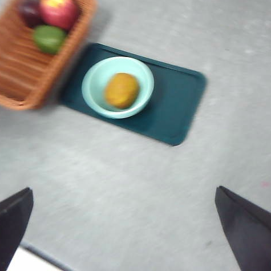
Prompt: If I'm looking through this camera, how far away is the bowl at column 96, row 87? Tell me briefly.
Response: I'd say 0.482 meters.

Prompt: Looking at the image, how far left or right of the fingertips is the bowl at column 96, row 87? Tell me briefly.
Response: Roughly 0.053 meters left for the bowl at column 96, row 87.

